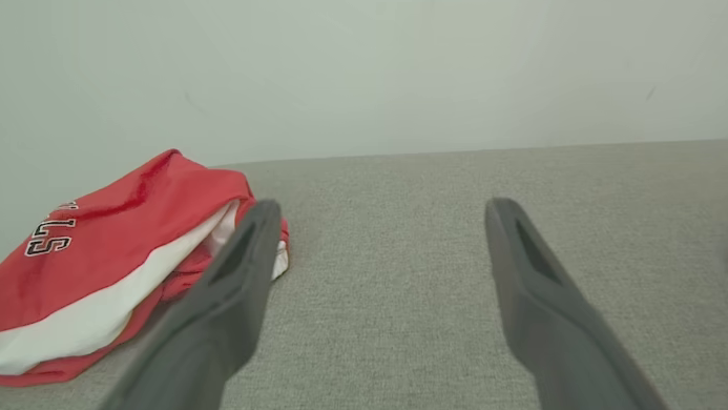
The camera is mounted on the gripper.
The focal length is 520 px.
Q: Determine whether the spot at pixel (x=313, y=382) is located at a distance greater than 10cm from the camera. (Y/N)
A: Y.
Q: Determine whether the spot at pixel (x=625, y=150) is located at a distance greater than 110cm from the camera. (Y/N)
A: N.
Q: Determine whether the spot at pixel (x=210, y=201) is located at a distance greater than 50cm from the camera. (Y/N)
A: N.
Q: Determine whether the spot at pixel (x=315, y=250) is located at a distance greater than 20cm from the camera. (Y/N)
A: Y.
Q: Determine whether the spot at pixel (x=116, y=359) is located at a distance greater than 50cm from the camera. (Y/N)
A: N.
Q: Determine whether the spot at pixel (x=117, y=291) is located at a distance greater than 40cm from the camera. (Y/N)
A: N.
